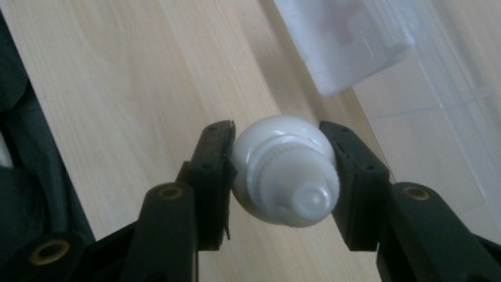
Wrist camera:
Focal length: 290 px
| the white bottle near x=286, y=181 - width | 3cm |
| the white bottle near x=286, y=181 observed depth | 7cm |
